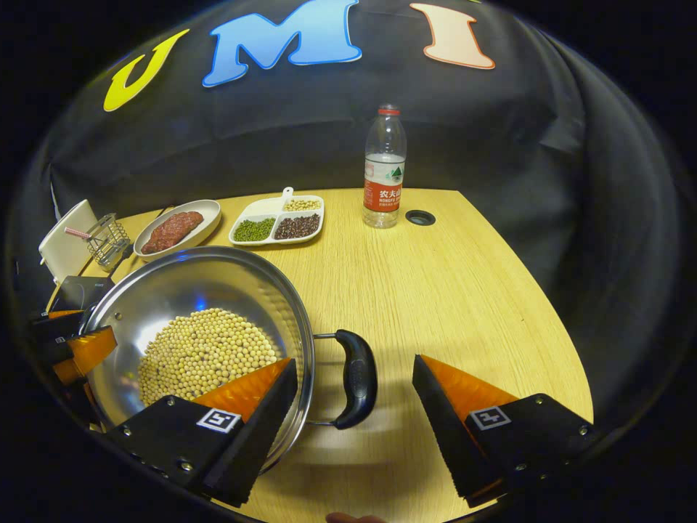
What's the distance between the black cloth wall at pixel (x=292, y=139) and point (x=523, y=226)? Roughly is fine.
Answer: 611 mm
How far away from the viewer does the black cloth wall at pixel (x=292, y=139) sit? Roughly is fine.
Answer: 421 mm
What distance separates the pale wooden table at pixel (x=453, y=290) from the camera? Roughly is fine.
Answer: 268 mm
Which of these two is further from the camera: point (x=523, y=226), point (x=505, y=343)?
Answer: point (x=523, y=226)
Please report the distance between the lens and point (x=214, y=134). Roughly is fine.
Answer: 386 mm
Depth difference? point (x=265, y=171) vs. point (x=300, y=253). Roughly is fine.
Answer: 136 mm
